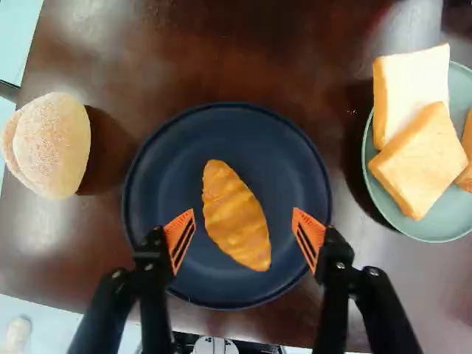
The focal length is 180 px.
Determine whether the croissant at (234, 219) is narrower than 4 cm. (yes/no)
no
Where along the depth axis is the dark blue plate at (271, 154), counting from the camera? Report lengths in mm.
It's roughly 226 mm from the lens.
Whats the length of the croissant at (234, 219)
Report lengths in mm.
It's about 116 mm long.
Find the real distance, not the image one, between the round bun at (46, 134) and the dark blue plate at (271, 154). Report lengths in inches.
Estimated: 9.1 in.
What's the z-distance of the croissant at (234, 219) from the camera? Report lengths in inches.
Somewhere near 7.3 in.
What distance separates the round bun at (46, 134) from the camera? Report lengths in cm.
The round bun at (46, 134) sits about 15.9 cm away.
